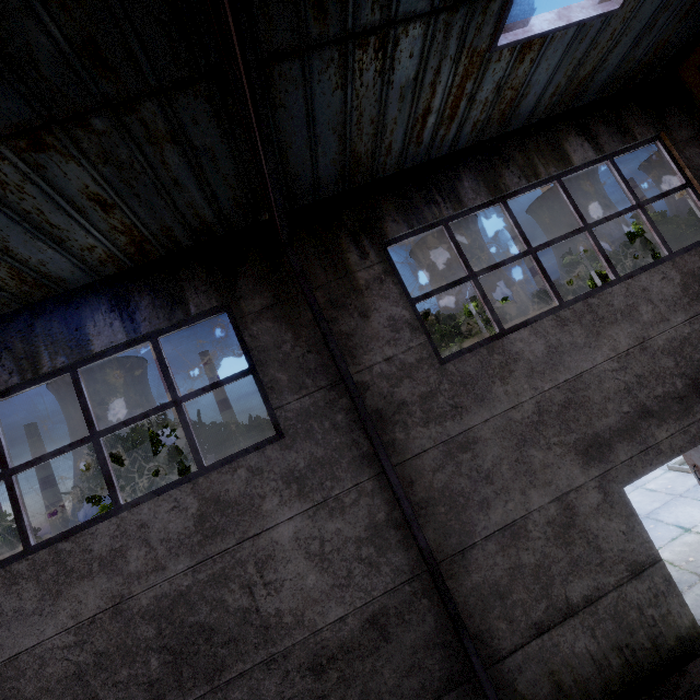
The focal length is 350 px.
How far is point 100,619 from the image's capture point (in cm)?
416

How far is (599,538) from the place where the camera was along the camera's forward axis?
15.6 ft

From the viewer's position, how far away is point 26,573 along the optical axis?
4.19 meters

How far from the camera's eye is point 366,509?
4.61 metres

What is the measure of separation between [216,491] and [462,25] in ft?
20.4

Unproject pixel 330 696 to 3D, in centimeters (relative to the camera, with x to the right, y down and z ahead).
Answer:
(-23, 413, 418)

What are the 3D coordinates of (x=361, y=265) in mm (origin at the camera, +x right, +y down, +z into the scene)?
(173, -1277, 5273)

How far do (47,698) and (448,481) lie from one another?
5.31 metres

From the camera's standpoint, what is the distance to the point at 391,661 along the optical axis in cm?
430

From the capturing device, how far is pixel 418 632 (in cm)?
438

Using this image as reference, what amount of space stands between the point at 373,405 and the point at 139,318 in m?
3.48

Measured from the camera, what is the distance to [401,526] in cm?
461

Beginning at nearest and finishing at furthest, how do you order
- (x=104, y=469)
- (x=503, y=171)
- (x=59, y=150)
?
(x=59, y=150) → (x=104, y=469) → (x=503, y=171)

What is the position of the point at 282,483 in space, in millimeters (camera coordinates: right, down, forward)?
(-884, 1760, 4598)

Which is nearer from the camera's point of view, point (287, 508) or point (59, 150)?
point (59, 150)

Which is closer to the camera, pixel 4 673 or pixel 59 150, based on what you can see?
pixel 59 150

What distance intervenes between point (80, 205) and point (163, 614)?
4.84m

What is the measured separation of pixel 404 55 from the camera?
3902mm

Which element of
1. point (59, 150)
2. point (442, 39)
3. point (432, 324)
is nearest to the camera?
point (59, 150)

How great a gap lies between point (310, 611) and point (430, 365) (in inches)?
138

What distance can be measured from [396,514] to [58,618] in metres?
4.20

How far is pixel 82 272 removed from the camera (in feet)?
15.5

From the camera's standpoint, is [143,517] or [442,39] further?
[143,517]
